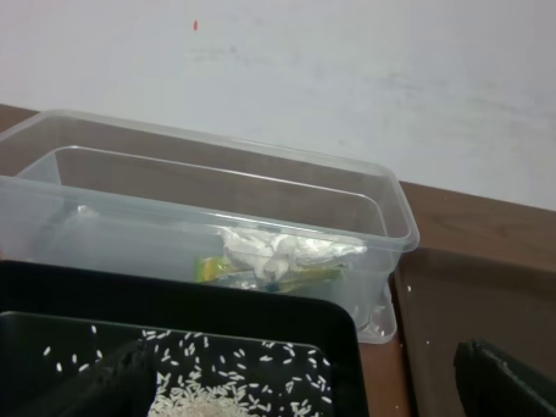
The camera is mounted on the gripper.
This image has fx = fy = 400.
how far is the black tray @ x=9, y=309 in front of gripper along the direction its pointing Roughly 15.7 cm ahead of the tips.
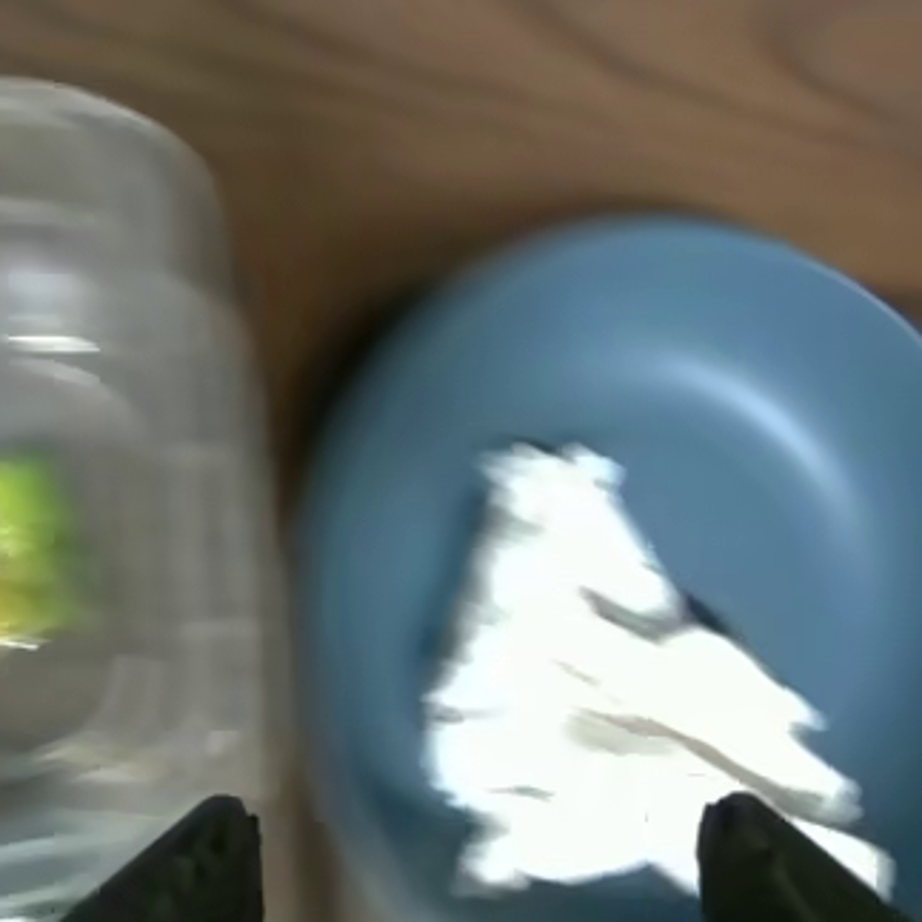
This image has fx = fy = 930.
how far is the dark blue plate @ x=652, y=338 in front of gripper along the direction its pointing Roughly 18.7 cm ahead of the tips.
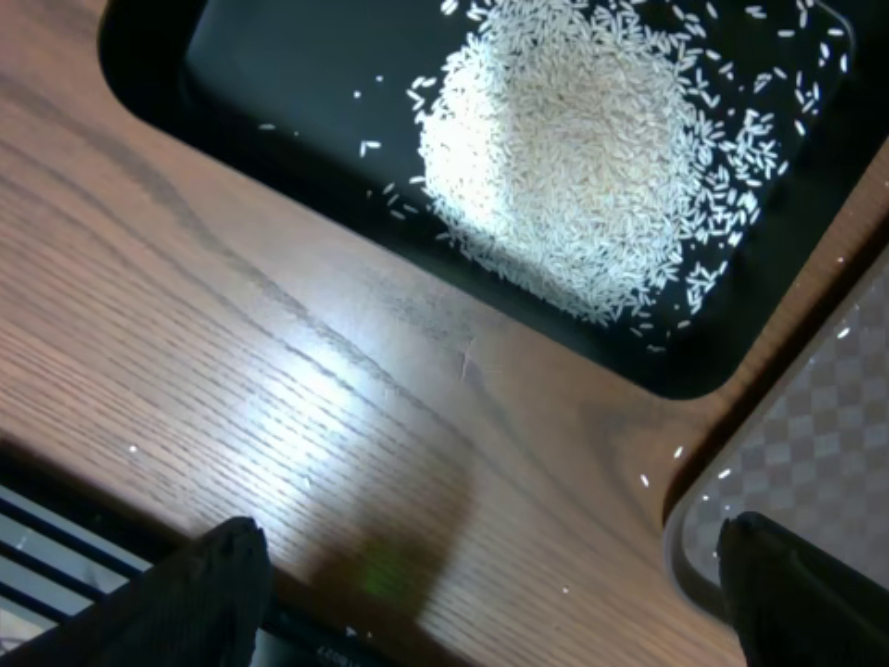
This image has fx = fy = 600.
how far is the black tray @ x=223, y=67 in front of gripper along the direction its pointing Roughly 20.1 cm ahead of the tips.
